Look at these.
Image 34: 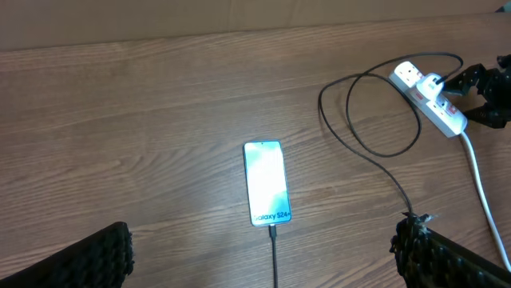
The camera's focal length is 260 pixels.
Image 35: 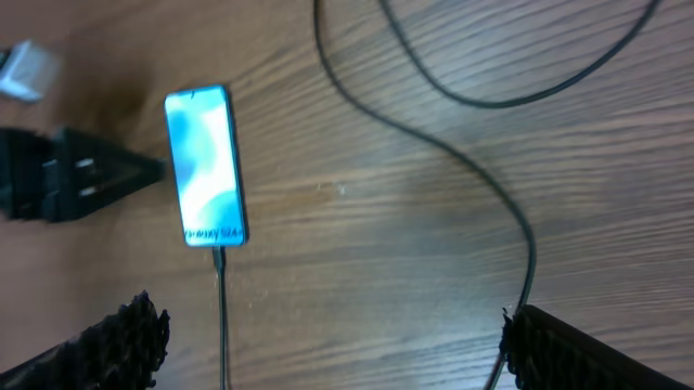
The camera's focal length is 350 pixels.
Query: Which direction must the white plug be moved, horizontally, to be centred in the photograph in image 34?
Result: left
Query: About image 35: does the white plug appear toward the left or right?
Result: left
